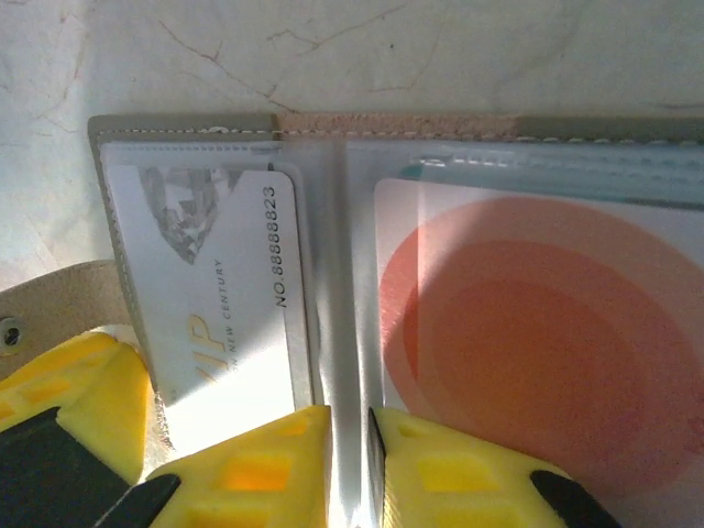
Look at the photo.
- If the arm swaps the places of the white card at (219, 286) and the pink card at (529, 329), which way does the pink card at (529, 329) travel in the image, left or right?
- Left
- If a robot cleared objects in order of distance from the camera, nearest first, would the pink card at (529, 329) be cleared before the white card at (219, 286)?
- Yes
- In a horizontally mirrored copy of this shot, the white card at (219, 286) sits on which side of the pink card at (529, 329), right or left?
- Right
